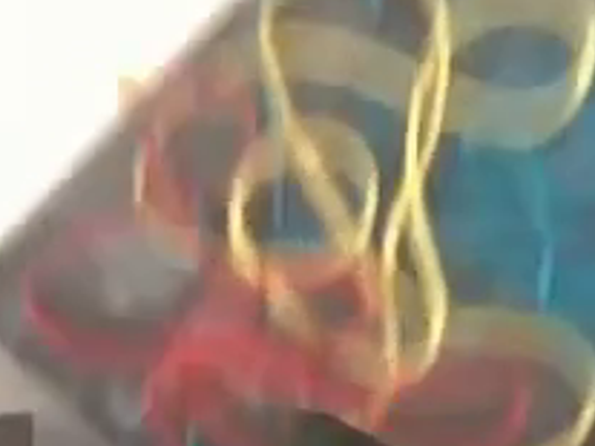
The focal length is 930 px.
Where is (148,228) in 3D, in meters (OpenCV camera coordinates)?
(-0.034, 0.001, 0.206)

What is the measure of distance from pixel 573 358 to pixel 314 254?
2.24 inches

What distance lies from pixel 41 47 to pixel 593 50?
10.4 cm

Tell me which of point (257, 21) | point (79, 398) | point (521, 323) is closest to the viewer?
point (257, 21)

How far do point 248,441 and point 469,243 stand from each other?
0.073 metres

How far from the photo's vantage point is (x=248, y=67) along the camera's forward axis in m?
0.189

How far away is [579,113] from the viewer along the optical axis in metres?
0.190

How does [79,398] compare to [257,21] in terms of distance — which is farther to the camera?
[79,398]

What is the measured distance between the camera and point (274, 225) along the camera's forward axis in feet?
0.668

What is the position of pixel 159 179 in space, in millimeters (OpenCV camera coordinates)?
(-30, -9, 201)

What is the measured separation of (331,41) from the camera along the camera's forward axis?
7.33 inches

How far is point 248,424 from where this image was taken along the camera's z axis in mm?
228

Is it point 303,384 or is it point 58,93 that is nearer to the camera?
point 58,93

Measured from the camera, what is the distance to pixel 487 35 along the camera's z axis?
0.184 metres

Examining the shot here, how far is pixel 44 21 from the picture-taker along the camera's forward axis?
188 mm

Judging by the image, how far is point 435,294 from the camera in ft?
0.676

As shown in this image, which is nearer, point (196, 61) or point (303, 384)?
point (196, 61)

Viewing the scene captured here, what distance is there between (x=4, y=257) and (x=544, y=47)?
0.400 ft

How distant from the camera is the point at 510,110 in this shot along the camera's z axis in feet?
0.624

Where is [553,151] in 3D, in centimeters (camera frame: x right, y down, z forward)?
(4.6, -1.3, 19.3)

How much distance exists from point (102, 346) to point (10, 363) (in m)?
0.026

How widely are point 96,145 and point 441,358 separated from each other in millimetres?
88

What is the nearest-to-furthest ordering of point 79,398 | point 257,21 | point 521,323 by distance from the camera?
point 257,21, point 521,323, point 79,398
